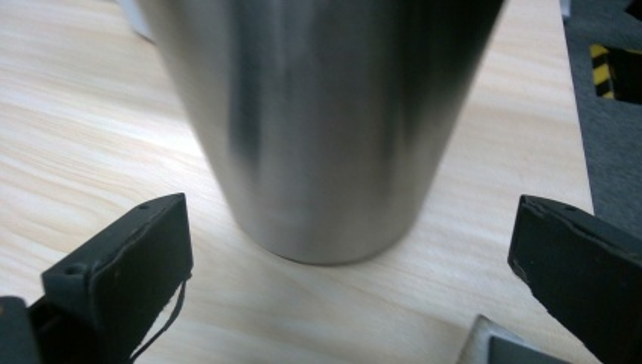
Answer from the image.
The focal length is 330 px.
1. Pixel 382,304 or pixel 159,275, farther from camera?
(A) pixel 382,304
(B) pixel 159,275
(A)
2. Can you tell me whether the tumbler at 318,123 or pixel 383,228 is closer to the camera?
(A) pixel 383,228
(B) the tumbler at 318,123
(B)
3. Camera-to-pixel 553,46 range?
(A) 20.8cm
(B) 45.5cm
(A)
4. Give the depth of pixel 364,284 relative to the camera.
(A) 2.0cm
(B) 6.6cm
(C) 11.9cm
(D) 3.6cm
(C)
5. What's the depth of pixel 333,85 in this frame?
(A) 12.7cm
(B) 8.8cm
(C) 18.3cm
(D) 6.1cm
(D)
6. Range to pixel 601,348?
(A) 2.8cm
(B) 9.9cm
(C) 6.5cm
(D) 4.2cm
(C)
